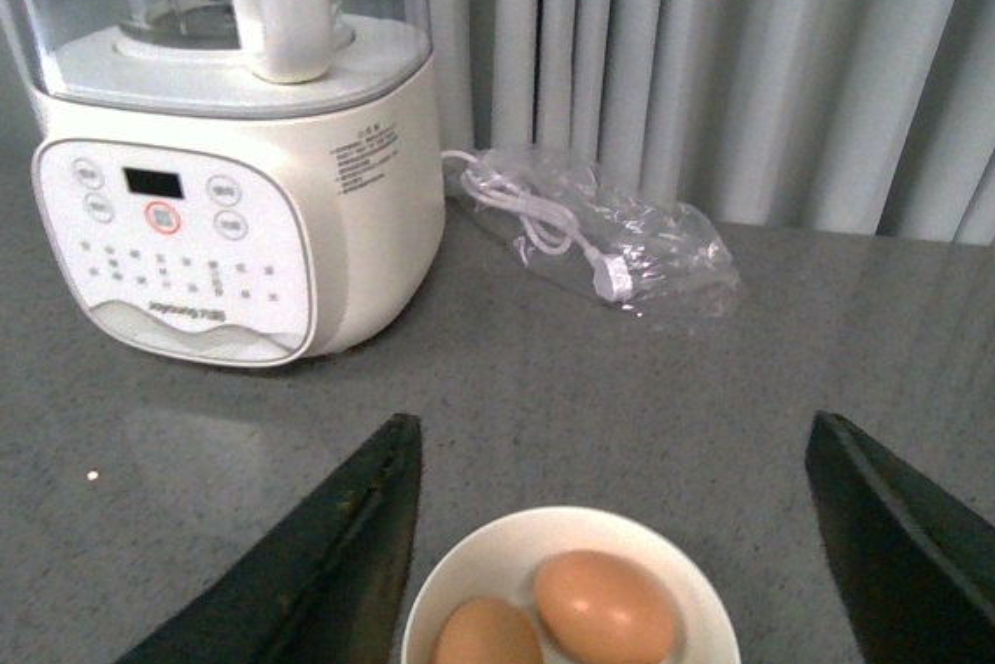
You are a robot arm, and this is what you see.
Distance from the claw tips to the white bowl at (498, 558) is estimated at 0.21 meters.
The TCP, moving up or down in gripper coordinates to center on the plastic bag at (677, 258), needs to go 0.17 meters down.
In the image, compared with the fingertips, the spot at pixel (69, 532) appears lower.
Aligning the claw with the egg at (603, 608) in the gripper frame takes 0.01 meters right and 0.17 meters down.
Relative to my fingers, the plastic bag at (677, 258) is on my right.
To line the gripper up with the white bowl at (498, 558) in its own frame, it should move 0.03 meters left and 0.17 meters down.
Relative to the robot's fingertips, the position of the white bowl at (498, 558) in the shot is lower.
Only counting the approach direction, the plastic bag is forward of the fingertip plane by 0.37 meters.
